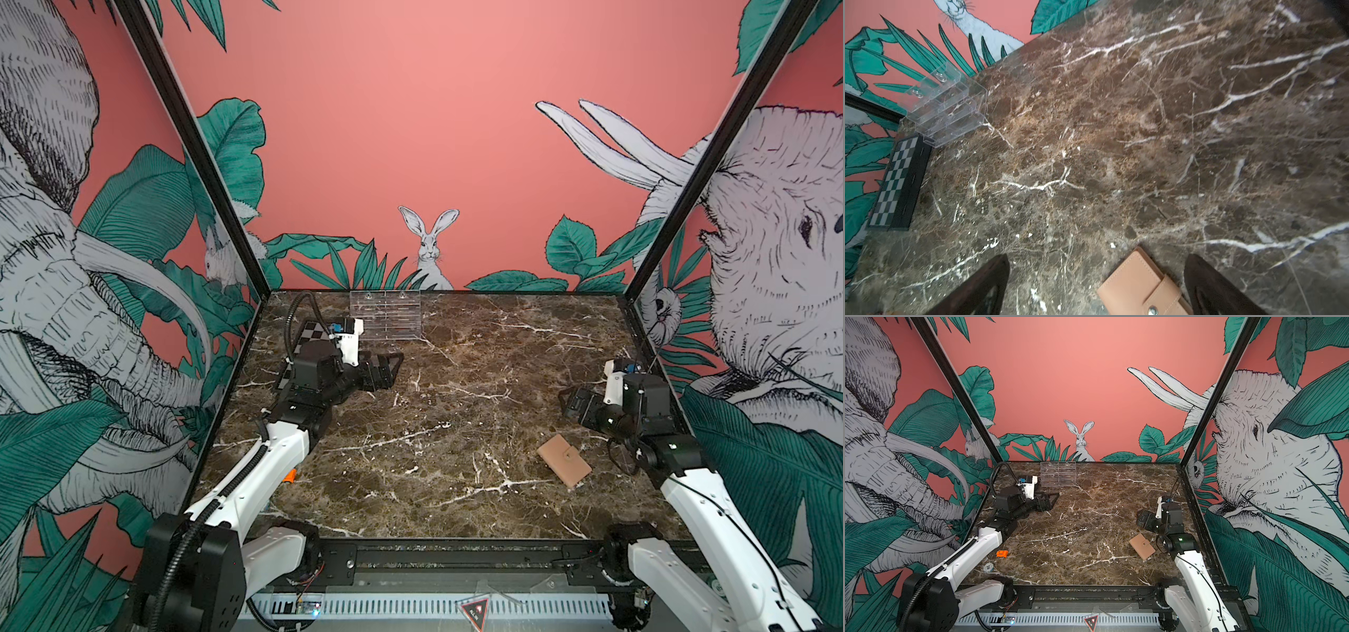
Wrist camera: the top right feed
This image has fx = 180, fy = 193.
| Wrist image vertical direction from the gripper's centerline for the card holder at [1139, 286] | down |
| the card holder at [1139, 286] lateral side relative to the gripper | right |
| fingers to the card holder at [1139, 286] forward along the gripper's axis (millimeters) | 63 |
